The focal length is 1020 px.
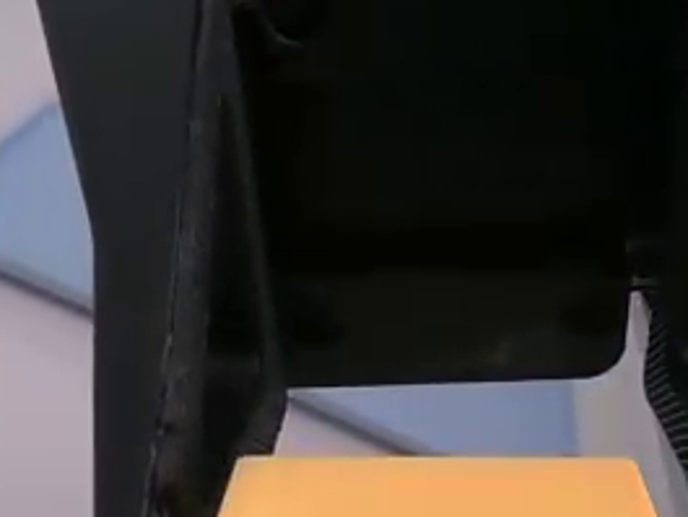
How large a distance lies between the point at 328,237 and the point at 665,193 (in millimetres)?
45

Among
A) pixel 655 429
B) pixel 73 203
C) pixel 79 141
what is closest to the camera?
pixel 79 141

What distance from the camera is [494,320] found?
5.72 inches

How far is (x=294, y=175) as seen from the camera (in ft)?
0.448

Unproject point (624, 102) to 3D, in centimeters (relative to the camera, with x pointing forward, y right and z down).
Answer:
(12.9, 3.6, -2.0)

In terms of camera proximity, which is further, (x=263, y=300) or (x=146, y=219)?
(x=263, y=300)

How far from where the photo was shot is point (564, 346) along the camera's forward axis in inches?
5.84

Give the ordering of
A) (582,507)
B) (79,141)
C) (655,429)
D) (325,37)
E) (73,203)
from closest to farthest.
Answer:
(582,507) → (79,141) → (325,37) → (73,203) → (655,429)

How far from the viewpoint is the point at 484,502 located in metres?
0.076

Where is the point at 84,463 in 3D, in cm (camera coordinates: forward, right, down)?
(44.6, -11.2, 9.0)

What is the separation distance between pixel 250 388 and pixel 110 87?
0.039 m

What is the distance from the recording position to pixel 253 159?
13.3 centimetres

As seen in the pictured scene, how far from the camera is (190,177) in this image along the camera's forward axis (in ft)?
0.321

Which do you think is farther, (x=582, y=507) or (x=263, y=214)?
(x=263, y=214)

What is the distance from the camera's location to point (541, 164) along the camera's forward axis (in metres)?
0.134

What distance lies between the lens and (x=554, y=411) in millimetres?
635

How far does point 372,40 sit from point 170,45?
0.094ft

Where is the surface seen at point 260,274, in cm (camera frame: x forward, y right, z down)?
(13.6, -1.1, 0.2)

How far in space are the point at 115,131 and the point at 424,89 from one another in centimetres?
4.3

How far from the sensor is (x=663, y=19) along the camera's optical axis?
12.4 centimetres

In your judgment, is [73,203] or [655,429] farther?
[655,429]

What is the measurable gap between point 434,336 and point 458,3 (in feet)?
0.156

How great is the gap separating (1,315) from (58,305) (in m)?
0.033
